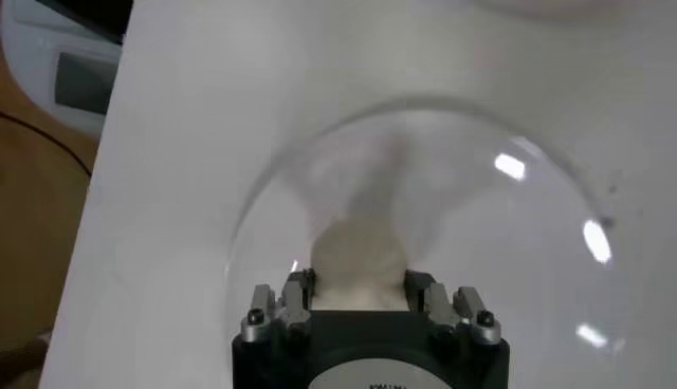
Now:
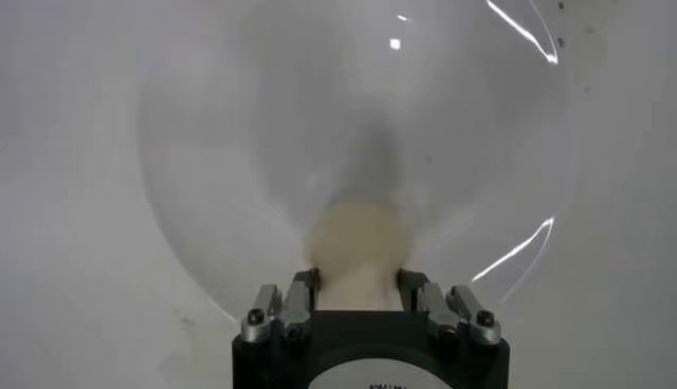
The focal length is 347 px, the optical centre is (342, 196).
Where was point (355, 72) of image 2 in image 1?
[416, 246]
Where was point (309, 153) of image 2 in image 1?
hidden
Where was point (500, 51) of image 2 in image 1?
[553, 233]
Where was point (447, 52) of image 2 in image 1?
[502, 231]
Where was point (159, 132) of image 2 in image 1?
[241, 295]
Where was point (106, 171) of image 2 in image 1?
[192, 318]
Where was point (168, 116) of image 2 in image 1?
[251, 282]
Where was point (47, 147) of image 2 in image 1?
[146, 294]
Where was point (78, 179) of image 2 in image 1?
[168, 323]
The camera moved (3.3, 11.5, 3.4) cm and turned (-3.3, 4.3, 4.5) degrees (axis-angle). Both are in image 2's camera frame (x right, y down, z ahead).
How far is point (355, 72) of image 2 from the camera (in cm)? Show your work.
Match in image 1: (416, 246)
Lens distortion: small
Corrected for the turn = (416, 246) rotated by (3.3, -4.3, -4.5) degrees = (392, 220)
Disparity in y = 220 - 72 = 148 px
Pixels from centre = 220 - 196 = 24 px
Depth = (focal length × move down - pixels from centre × move ahead) / disparity = (347 × 11.5 - 24 × 3.4) / 148 = (3990.5 - 81.6) / 148 = 3908.9 / 148 = 26.4 cm
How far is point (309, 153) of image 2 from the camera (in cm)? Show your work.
Match in image 1: hidden, so can't triangulate
Depth by eye ≈ 26.3 cm
